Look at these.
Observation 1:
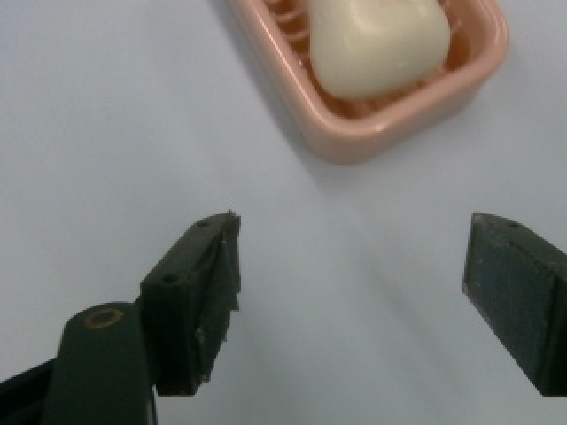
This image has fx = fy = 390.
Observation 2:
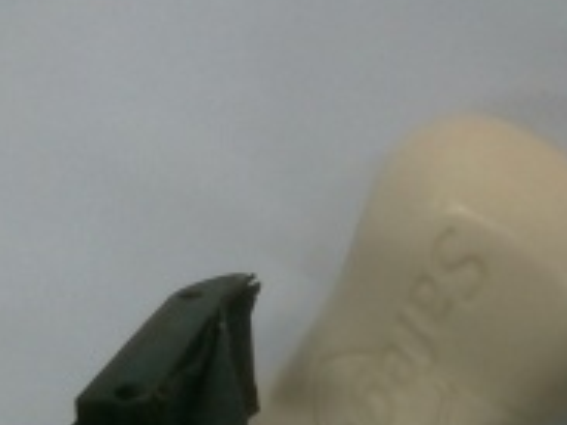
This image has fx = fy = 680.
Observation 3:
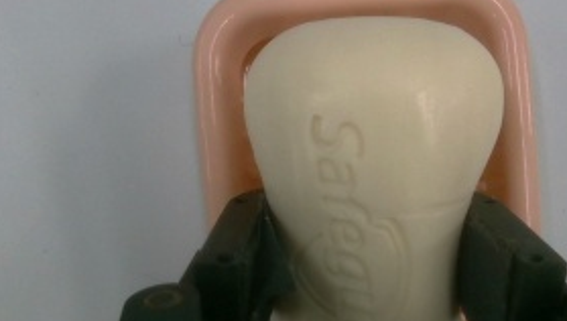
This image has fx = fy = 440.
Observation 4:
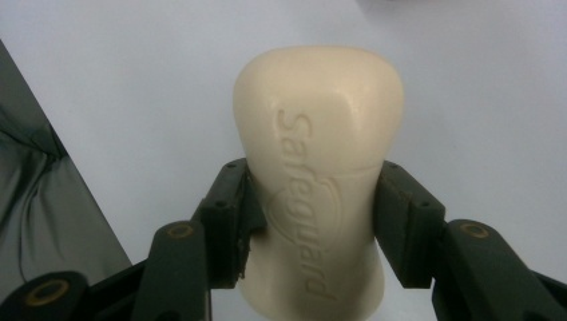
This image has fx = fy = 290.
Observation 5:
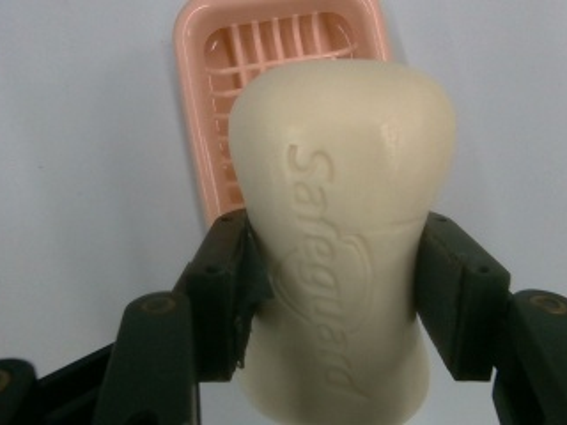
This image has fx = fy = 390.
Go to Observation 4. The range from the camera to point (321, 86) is 7.7 centimetres.
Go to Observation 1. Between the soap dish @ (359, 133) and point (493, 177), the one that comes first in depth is the soap dish @ (359, 133).
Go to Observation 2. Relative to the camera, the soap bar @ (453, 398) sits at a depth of 10.4 centimetres.
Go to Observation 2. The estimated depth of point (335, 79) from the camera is 13.4 centimetres.
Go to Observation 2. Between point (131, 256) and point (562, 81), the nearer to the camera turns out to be point (562, 81).
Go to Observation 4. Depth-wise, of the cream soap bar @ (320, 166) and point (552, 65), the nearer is the cream soap bar @ (320, 166).
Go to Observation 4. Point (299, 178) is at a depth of 8.1 centimetres.
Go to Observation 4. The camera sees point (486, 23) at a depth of 15.9 centimetres.
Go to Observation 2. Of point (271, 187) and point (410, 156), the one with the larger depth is point (271, 187).
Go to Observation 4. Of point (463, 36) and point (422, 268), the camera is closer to point (422, 268).
